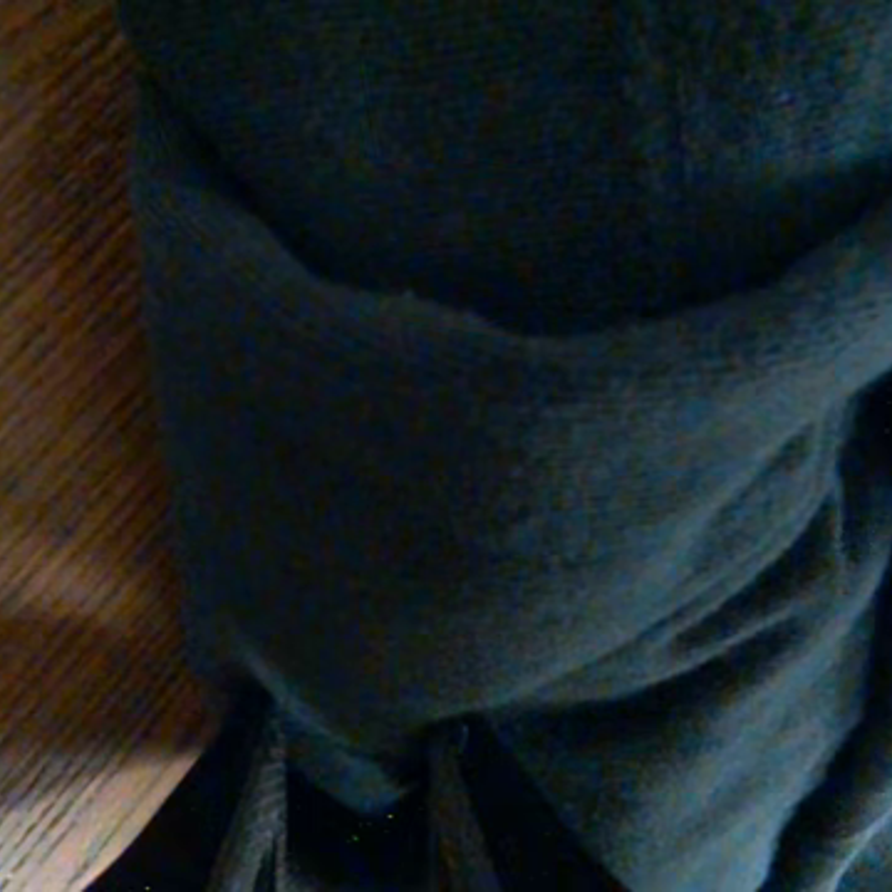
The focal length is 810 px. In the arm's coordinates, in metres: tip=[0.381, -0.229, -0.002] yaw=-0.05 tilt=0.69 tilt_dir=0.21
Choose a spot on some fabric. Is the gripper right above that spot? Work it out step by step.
Fabric: at (647, 318)
Going straight down, the gripper lands at: (353, 732)
Error right in the picture ≈ 0.011 m
Error up in the picture ≈ 0.051 m
Picture right, in the arm's axes = (cos(yaw), sin(yaw)) = (cos(-0.05), sin(-0.05)) = (0.999, -0.050)
Picture up, in the arm's axes = (-sin(yaw), cos(yaw)) = (0.050, 0.999)
Move = error right × picture right + error up × picture up = 0.011 × (0.999, -0.050) + 0.051 × (0.050, 0.999) = (0.014, 0.050) m
Target = tip + move = (0.381, -0.229) + (0.014, 0.050) = (0.395, -0.179) m
Length of the move = √(0.014² + 0.050²) = 0.052 m
Lined up (within 0.02 m)? 0.052 ≥ 0.02, so no
